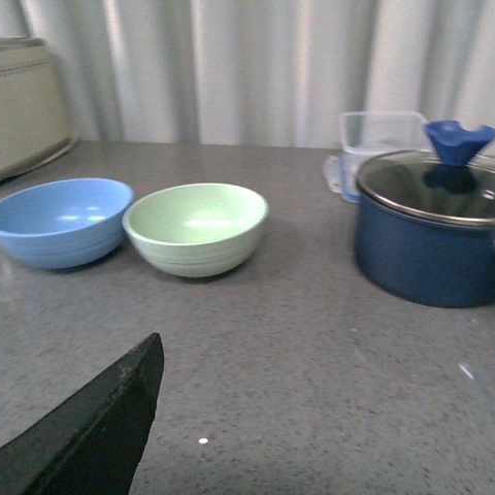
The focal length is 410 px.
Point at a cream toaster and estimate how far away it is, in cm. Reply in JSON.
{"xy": [14, 119], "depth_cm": 60.7}
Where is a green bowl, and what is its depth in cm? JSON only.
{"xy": [193, 229], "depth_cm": 45.3}
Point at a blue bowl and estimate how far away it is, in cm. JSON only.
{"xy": [37, 236], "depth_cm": 35.1}
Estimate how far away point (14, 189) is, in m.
0.588
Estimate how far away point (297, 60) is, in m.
0.700
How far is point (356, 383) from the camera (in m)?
0.287
